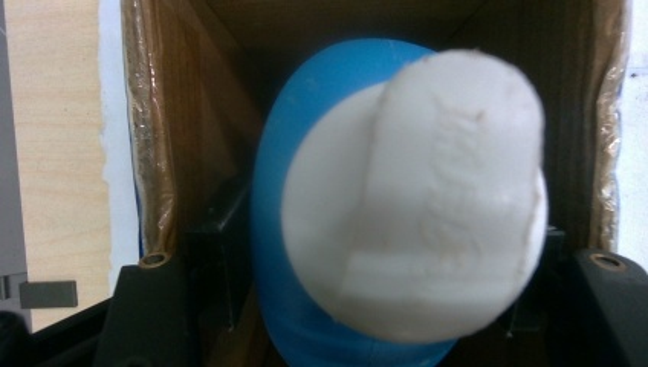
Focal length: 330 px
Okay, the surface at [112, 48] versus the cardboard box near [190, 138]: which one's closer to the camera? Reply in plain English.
It looks like the cardboard box near [190, 138] is nearer.
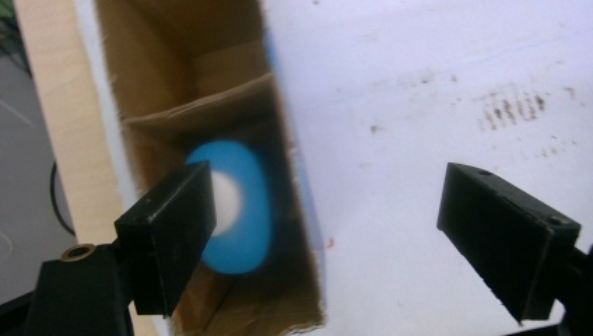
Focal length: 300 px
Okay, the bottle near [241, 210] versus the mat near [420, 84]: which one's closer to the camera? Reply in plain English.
It looks like the bottle is nearer.
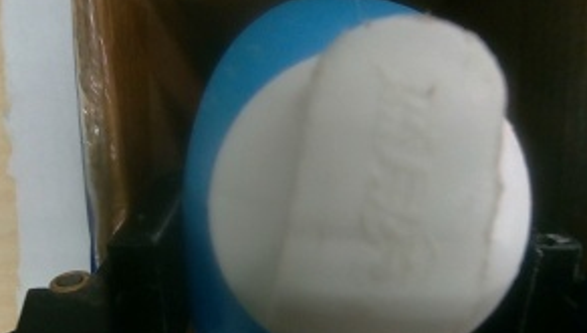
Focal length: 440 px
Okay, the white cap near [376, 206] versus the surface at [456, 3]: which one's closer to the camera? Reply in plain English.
It looks like the white cap near [376, 206] is nearer.
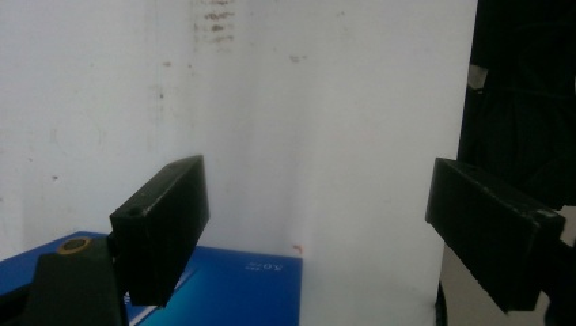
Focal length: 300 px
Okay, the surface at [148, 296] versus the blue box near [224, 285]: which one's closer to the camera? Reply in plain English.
It looks like the surface at [148, 296] is nearer.
